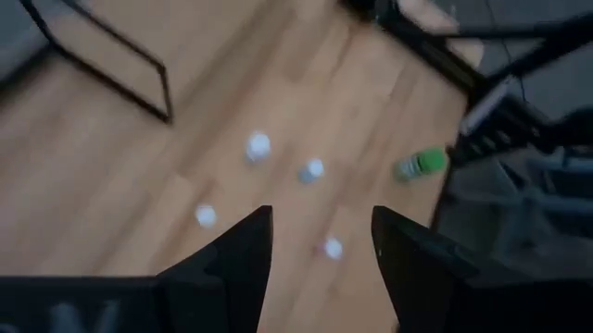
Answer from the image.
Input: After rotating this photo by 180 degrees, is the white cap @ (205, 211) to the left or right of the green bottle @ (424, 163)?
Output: Right
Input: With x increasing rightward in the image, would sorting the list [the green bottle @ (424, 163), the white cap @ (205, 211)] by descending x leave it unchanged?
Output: Yes
